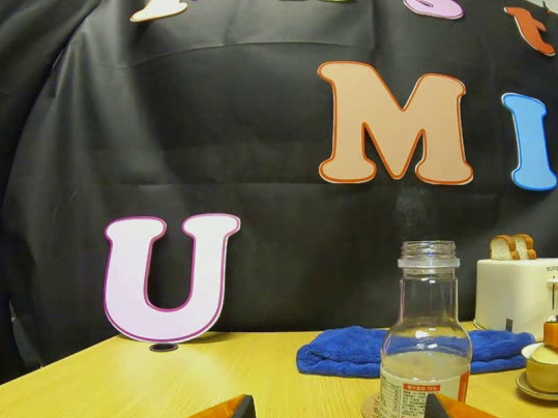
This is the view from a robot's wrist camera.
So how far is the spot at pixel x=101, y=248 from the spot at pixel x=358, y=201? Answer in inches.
22.0 inches.
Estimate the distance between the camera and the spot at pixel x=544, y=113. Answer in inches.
24.2 inches.
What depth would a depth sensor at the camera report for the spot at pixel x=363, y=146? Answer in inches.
25.1 inches.
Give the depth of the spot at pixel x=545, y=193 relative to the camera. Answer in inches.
23.0 inches.
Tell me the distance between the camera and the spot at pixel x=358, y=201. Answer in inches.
24.8 inches.
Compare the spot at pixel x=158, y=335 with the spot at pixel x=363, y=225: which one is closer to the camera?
The spot at pixel x=158, y=335.
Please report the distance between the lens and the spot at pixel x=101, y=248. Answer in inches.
25.8 inches.
